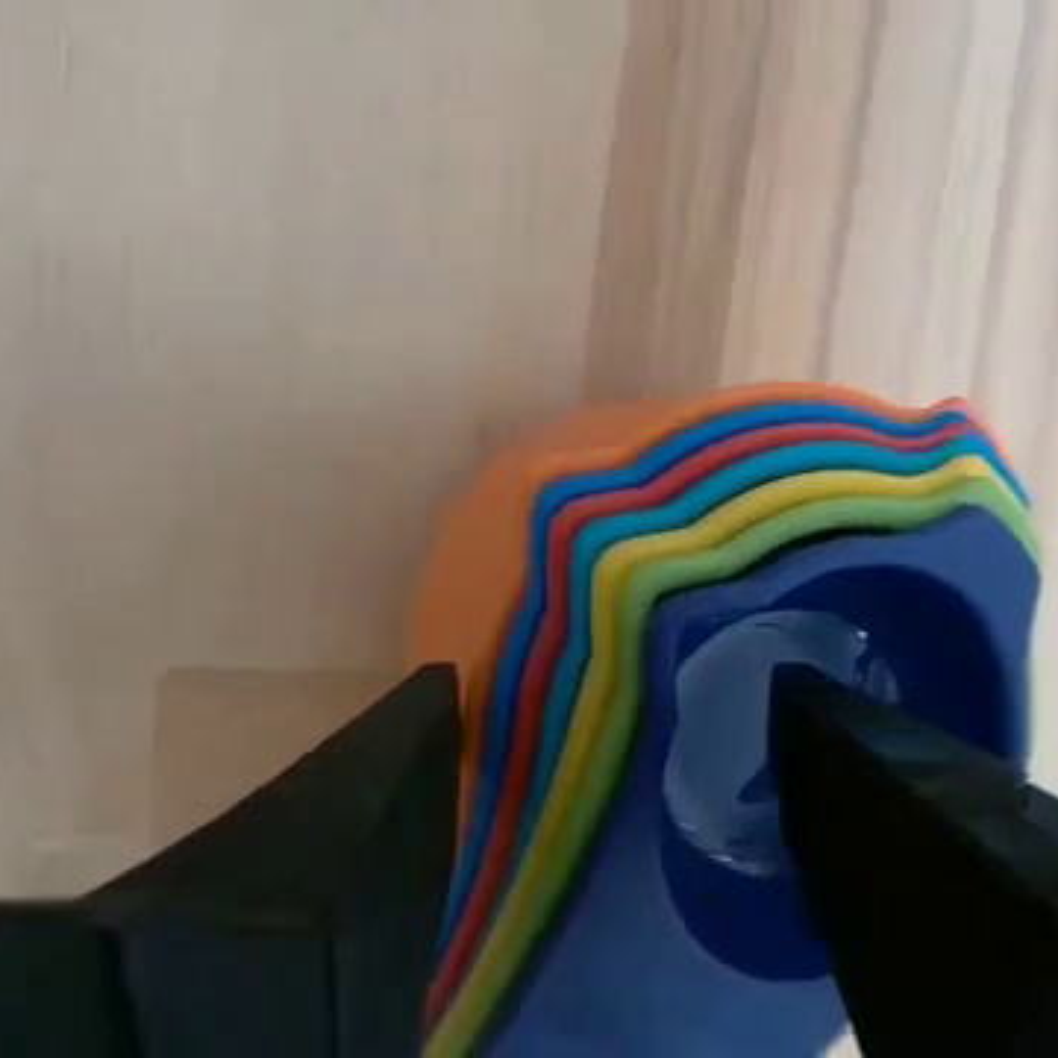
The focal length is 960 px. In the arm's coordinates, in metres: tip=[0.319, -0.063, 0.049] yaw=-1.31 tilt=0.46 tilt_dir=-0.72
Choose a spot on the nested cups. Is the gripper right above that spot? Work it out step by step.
Nested cups: pixel (589, 636)
Where the gripper would land: (628, 697)
Error right in the picture ≈ -0.009 m
Error up in the picture ≈ 0.009 m
Picture right, in the arm's axes = (cos(yaw), sin(yaw)) = (cos(-1.31), sin(-1.31)) = (0.258, -0.966)
Picture up, in the arm's axes = (-sin(yaw), cos(yaw)) = (0.966, 0.258)
Move = error right × picture right + error up × picture up = -0.009 × (0.258, -0.966) + 0.009 × (0.966, 0.258) = (0.006, 0.011) m
Goal = tip + move = (0.319, -0.063) + (0.006, 0.011) = (0.325, -0.052) m
Distance to move = √(0.006² + 0.011²) = 0.013 m
Lined up (within 0.02 m)? 0.013 < 0.02, so yes
